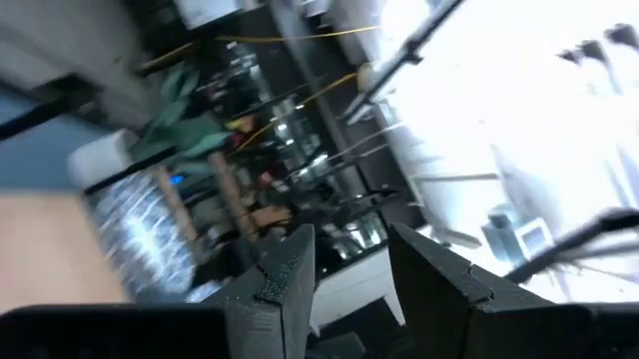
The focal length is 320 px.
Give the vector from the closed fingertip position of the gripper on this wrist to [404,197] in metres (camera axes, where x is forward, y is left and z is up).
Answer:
(4.623, -1.200, -0.189)

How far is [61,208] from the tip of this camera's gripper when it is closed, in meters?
0.412

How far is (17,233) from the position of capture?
0.301 m

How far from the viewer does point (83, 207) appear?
41.9 cm

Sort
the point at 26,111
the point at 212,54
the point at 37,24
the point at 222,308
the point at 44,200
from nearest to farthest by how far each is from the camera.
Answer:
the point at 222,308, the point at 44,200, the point at 26,111, the point at 37,24, the point at 212,54

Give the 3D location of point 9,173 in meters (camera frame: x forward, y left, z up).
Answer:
(0.398, 0.389, 0.013)

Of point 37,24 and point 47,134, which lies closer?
point 47,134

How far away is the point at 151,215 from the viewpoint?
0.573 meters

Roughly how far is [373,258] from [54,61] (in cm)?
399.0

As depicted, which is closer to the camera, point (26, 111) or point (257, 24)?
point (26, 111)

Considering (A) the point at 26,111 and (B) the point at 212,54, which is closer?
(A) the point at 26,111

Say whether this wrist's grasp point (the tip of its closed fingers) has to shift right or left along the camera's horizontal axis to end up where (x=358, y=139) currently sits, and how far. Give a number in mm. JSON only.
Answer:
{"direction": "right", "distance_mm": 514}

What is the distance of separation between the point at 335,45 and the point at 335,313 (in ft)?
12.119

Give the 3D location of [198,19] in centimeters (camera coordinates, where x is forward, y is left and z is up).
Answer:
(419.3, 162.0, 215.0)

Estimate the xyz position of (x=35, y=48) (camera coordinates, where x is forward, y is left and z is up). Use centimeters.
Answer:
(241.6, 216.2, 102.3)

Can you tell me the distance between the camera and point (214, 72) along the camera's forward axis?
4.417 metres

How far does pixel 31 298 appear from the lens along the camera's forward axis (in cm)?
28.1

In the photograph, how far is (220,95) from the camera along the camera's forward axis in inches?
173.98

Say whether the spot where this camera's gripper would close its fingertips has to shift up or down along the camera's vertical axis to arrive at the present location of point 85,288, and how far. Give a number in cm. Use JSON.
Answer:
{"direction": "down", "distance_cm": 9.4}

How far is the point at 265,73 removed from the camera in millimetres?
4500

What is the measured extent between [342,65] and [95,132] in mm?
4325

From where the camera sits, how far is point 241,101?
447.0 cm

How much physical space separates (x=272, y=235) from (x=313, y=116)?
12.277 ft

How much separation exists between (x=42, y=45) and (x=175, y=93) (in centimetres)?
290.6

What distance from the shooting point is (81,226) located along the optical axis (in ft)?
1.281

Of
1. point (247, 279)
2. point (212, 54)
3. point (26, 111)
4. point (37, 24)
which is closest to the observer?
point (247, 279)

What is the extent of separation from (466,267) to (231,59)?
488.6cm
